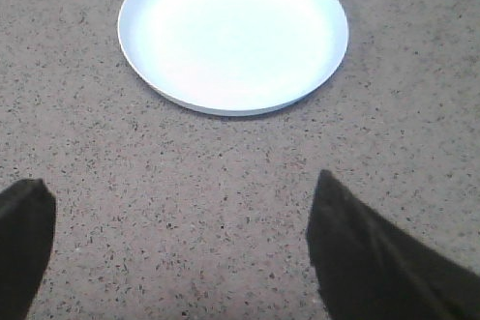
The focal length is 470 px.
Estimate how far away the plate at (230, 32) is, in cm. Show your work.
True size ≈ 18.0 cm
Edges: (118, 33), (347, 33)
Apparent size = 347 - 118 = 229 px
Depth = focal length × true size / apparent size = 470 × 18.0 / 229 = 36.9 cm
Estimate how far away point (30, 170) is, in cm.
32.3
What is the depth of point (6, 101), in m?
0.359
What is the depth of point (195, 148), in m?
0.332
